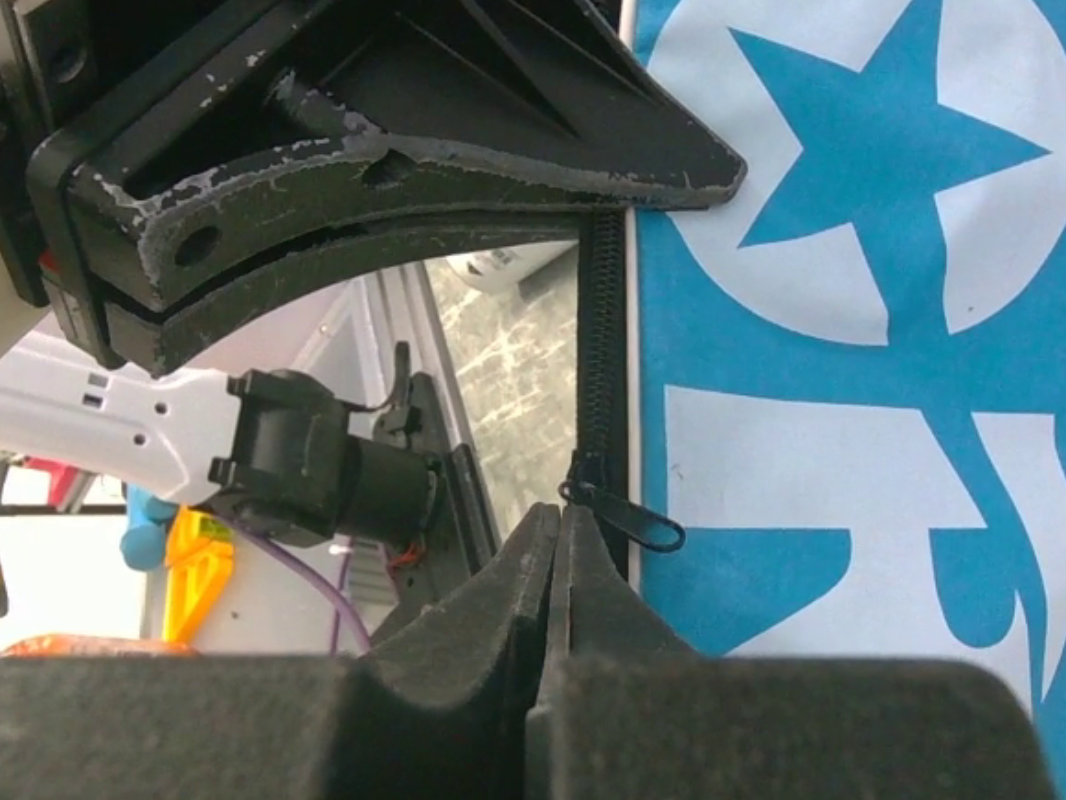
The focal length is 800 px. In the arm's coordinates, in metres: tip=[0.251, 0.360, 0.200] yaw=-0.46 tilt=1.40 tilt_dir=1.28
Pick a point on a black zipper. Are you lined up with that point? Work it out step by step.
Black zipper: at (601, 466)
Where the gripper would land if lowered straight down: (973, 651)
Gap right in the picture ≈ 0.008 m (measured in the arm's xy plane; from this camera angle, the point appears left of the landing spot)
Gap up in the picture ≈ 0.008 m
Picture right, in the arm's axes = (cos(yaw), sin(yaw)) = (cos(-0.46), sin(-0.46)) = (0.896, -0.444)
Picture up, in the arm's axes = (-sin(yaw), cos(yaw)) = (0.444, 0.896)
Move = gap right · picture right + gap up · picture up = 0.008 · (0.896, -0.444) + 0.008 · (0.444, 0.896) = (0.011, 0.004) m
New position = tip + move = (0.251, 0.360) + (0.011, 0.004) = (0.262, 0.364) m
Length of the move = √(0.011² + 0.004²) = 0.012 m
Lined up (within 0.02 m)? 0.012 < 0.02, so yes
